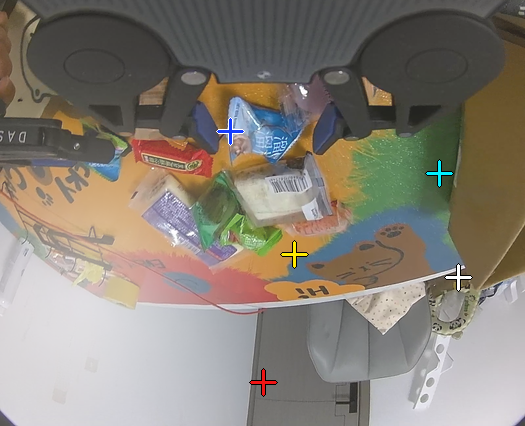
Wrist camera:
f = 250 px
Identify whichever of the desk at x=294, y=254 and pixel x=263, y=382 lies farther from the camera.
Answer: Pixel x=263, y=382
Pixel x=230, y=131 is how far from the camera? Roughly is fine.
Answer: Roughly 0.14 m
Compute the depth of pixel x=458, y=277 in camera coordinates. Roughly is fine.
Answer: Roughly 1.13 m
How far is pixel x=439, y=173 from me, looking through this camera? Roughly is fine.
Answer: Roughly 0.19 m
